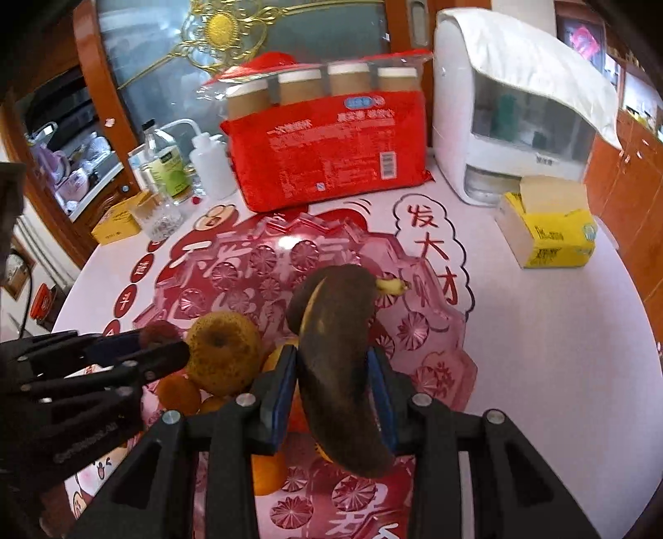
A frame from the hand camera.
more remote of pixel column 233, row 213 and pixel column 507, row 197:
Pixel column 233, row 213.
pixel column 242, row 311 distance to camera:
24.6 centimetres.
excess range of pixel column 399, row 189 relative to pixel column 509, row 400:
19.2 centimetres.
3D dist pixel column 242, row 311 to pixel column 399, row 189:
28.4 centimetres.
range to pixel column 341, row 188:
33.9 centimetres.
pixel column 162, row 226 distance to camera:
36.4 centimetres.
